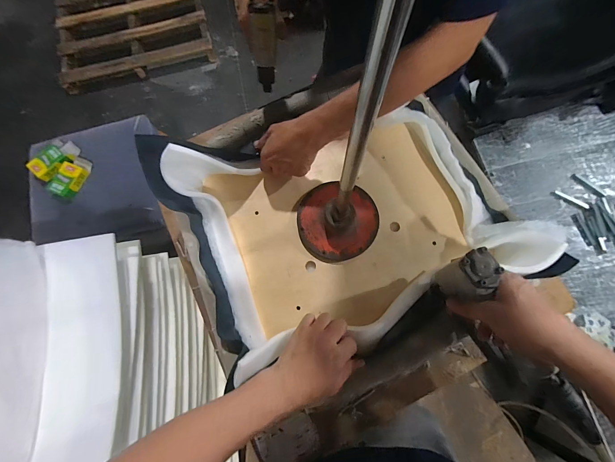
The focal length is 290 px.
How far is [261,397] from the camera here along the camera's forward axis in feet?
1.215

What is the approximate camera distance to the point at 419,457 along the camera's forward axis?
436 mm

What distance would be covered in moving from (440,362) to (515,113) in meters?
0.845

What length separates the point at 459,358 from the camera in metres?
0.514

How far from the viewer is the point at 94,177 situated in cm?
100.7

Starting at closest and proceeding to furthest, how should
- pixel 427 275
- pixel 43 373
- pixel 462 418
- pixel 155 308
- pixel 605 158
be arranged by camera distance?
pixel 427 275 < pixel 43 373 < pixel 155 308 < pixel 605 158 < pixel 462 418

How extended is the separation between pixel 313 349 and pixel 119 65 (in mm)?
2227

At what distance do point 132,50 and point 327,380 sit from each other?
7.687 ft

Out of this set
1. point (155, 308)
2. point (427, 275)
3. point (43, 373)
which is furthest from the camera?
point (155, 308)

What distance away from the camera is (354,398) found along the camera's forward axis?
1.646 feet

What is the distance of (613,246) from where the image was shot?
83.8 centimetres

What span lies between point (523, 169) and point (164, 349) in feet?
3.965

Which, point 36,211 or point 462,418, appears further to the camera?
point 462,418

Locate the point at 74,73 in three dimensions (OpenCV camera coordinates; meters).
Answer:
(-1.462, -0.988, 1.843)

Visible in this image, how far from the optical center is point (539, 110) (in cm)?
97.1

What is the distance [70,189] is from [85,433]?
74.6cm

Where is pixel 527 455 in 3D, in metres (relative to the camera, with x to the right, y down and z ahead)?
(0.843, 0.859, 1.124)

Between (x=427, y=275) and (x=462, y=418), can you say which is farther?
(x=462, y=418)

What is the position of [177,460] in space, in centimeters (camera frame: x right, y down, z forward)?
(-12.8, 22.7, 29.0)

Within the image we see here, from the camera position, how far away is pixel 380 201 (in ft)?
1.782

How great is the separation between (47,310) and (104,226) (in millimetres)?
363

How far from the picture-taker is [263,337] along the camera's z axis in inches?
19.63

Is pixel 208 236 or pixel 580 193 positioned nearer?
pixel 208 236
